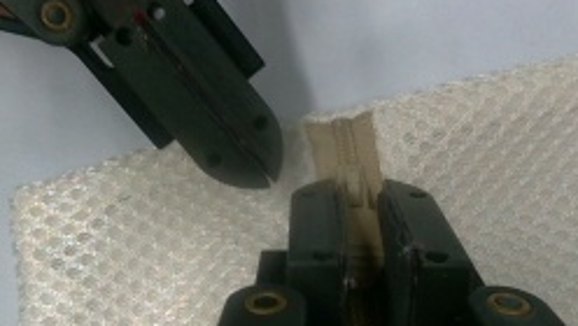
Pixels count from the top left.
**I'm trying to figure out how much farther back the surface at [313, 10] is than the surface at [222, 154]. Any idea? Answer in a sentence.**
Depth-wise, the surface at [313, 10] exceeds the surface at [222, 154] by 46 millimeters.

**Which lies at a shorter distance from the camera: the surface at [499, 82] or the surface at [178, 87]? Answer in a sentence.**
Of the surface at [499, 82] and the surface at [178, 87], the one in front from the camera's view is the surface at [178, 87].

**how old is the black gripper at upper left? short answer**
can't tell from the photo

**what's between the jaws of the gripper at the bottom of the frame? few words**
a tan strip with a ridge down the middle

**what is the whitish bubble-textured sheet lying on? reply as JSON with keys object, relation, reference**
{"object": "whitish bubble-textured sheet", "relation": "on", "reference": "pale grey surface"}

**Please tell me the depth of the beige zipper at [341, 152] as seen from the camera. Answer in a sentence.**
The beige zipper at [341, 152] has a depth from the camera of 110 millimeters.

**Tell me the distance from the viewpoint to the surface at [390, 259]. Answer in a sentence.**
The surface at [390, 259] appears at a camera distance of 84 millimeters.

